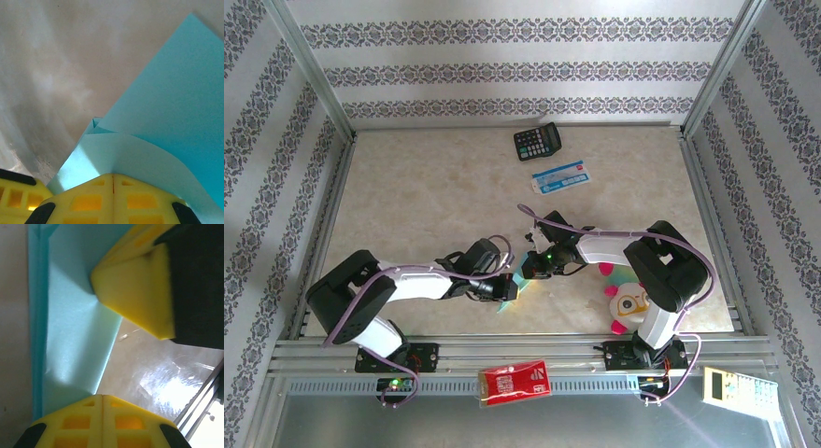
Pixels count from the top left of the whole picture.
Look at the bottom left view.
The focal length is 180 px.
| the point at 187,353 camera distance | 17.5cm |
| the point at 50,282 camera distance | 6.8cm |
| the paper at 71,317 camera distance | 7.8cm |
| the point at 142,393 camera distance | 13.3cm |
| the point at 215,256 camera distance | 4.7cm |
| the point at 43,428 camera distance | 6.0cm |
